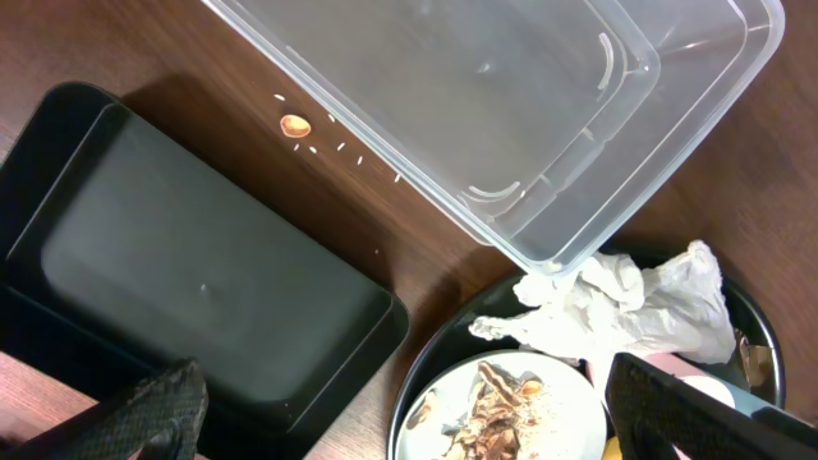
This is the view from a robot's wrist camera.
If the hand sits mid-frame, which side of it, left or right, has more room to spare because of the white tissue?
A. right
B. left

B.

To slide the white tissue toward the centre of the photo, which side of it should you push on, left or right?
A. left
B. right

B.

